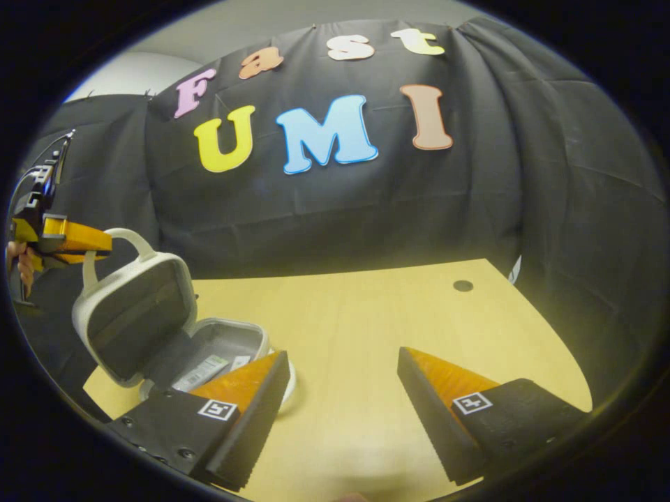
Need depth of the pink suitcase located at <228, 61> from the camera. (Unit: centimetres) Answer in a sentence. I can't tell, because I don't see any pink suitcase.
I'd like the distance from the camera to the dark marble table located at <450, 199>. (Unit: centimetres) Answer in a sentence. I can't answer that: there isn't a dark marble table in the photo.
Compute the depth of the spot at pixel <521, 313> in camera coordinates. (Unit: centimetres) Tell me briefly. Roughly 36.0cm from the viewpoint.
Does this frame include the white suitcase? yep
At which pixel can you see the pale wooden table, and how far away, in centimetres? <381, 335>, 42.0cm
